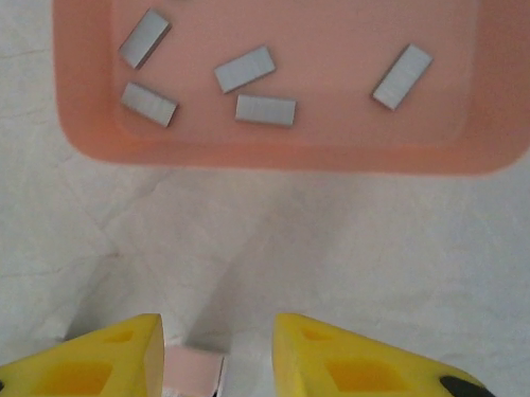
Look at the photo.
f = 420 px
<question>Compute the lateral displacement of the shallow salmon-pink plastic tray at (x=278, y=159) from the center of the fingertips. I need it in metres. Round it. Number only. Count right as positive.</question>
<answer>0.03</answer>
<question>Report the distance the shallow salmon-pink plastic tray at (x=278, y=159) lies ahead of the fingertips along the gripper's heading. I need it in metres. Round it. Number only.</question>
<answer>0.09</answer>
